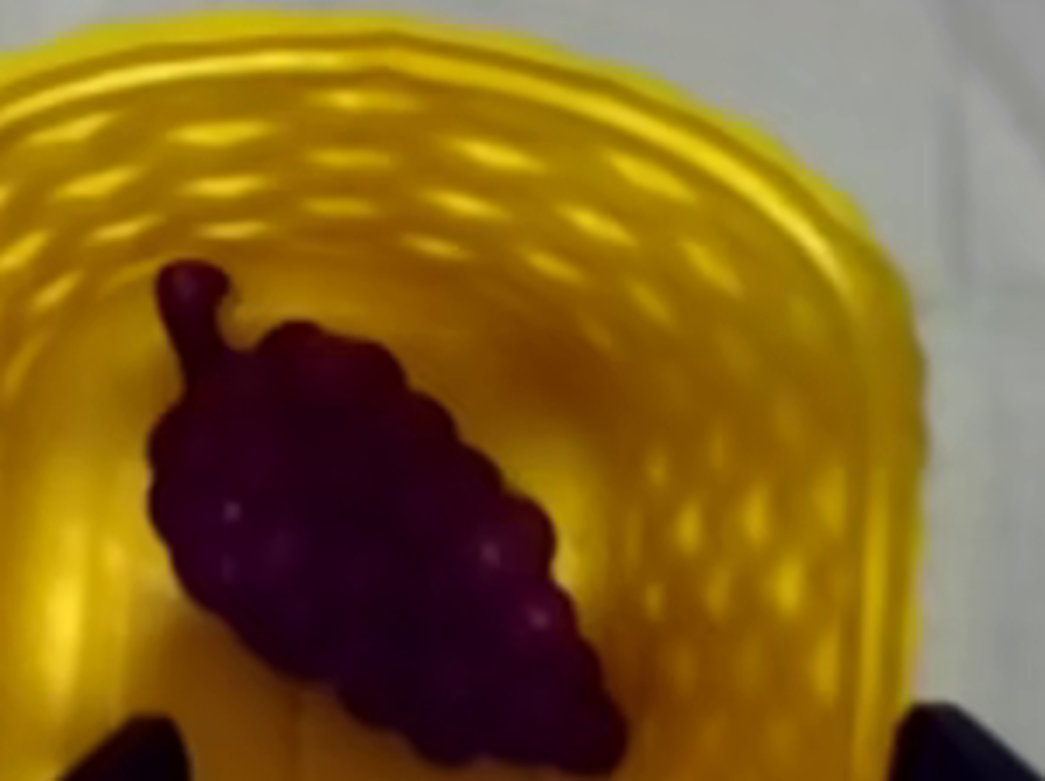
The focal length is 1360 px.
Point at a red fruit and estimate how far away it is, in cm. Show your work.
Pixel: (355, 539)
Opposite edges: (184, 370), (589, 775)
Apparent span = √((589 - 184)² + (775 - 370)²) = 573 px
Physical span ≈ 11.6 cm
Depth = focal length · physical span / apparent span = 1360 · 11.6 / 573 = 27.5 cm
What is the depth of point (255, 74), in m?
0.197
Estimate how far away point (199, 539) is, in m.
0.251
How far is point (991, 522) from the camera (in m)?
0.324
